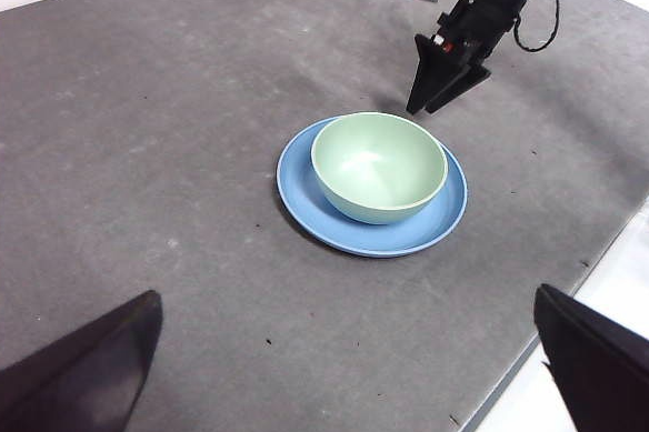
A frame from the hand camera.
quick check: the green bowl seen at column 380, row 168 left or right of the tool tip
Reply in plain English. Going by the photo, right.
For alignment with the blue plate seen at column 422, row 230, what lateral step should the arm take? Roughly is fine. Reply in plain English. Approximately 3 inches right.
What is the depth gap between the gripper fingertips and the blue plate, along the approach direction only? Roughly is fine. Reply in plain English. I'd say 14 inches.
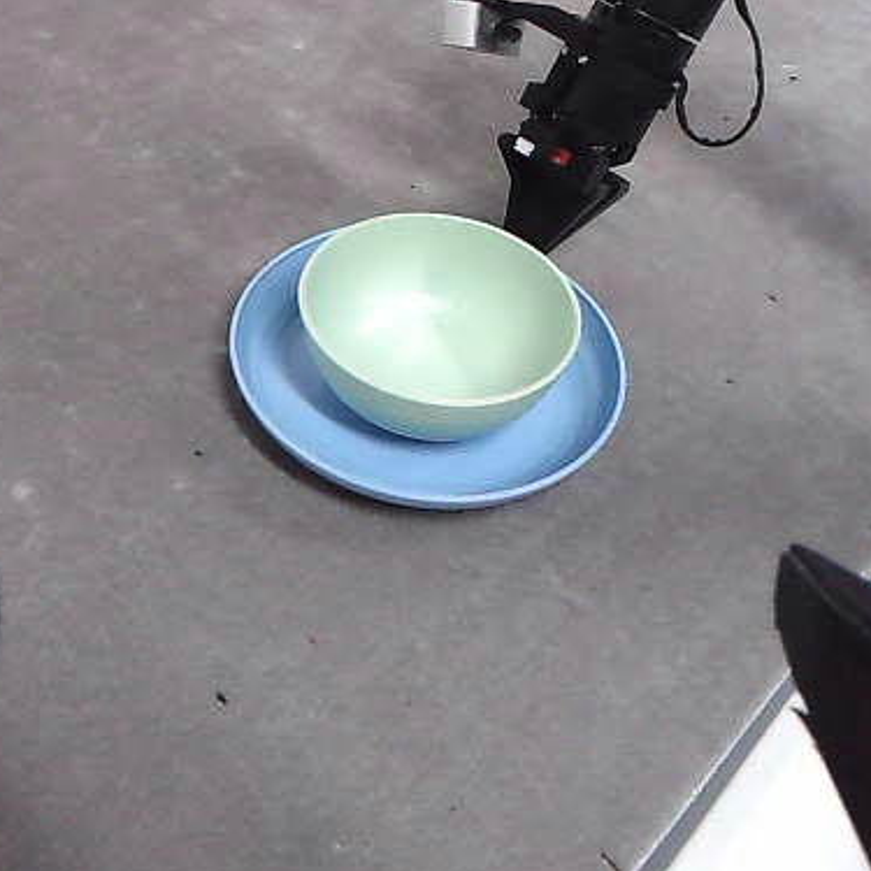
quick check: the blue plate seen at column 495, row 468 left or right of the tool tip
Reply in plain English. Going by the photo, right.
For alignment with the green bowl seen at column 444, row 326, what lateral step should the arm take? Roughly is fine. Reply in plain English. Approximately 1 inch right.
What is the depth gap between the gripper fingertips and the green bowl, along the approach direction only? Roughly is fine. Reply in plain English. I'd say 17 inches.
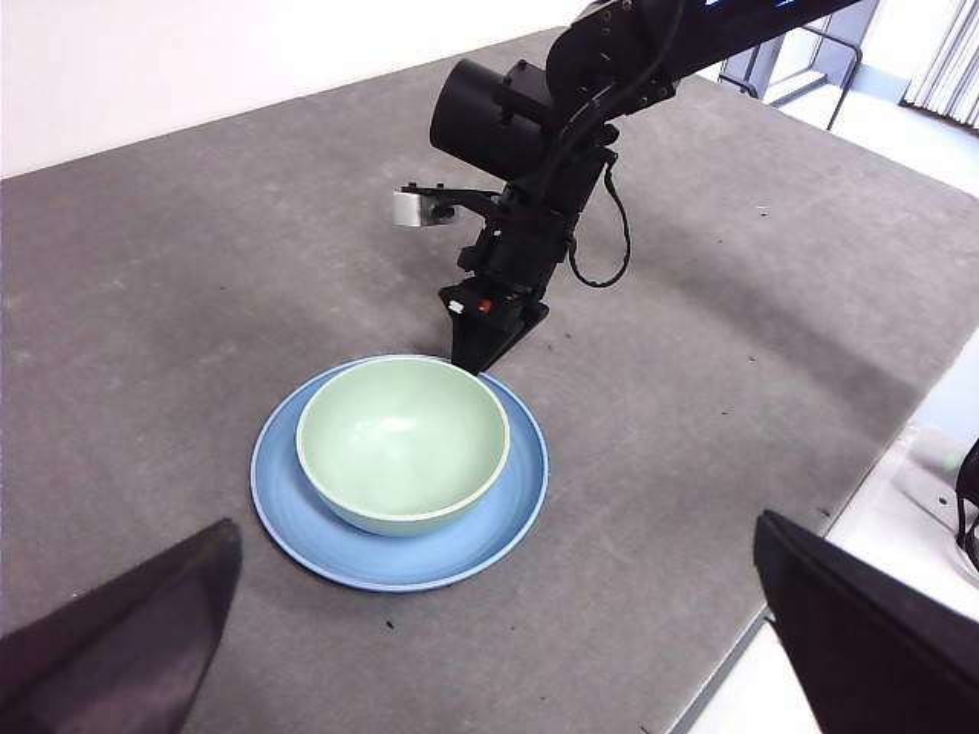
quick check: the blue plate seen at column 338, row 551 left or right of the tool tip
Reply in plain English. Going by the photo, left.
For alignment with the green bowl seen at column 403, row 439, what lateral step should the arm take? Roughly is fine. Reply in plain English. Approximately 3 inches left.
What is the depth gap between the gripper fingertips and the blue plate, along the approach direction only? Roughly is fine. Reply in plain English. I'd say 11 inches.
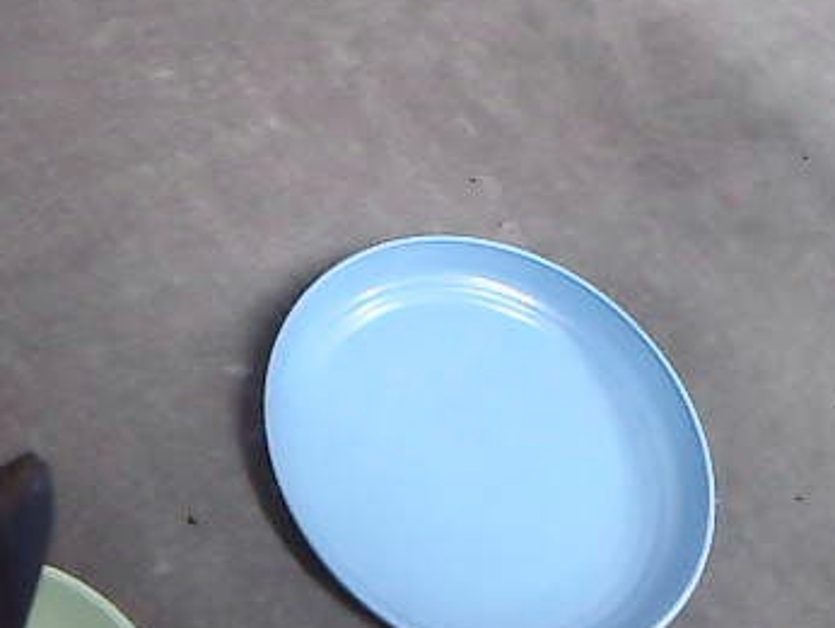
quick check: the blue plate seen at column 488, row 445 left or right of the tool tip
Reply in plain English. Going by the photo, right.
What is the depth gap between the gripper fingertips and the blue plate, along the approach direction only? Roughly is fine. Reply in plain English. I'd say 12 inches.
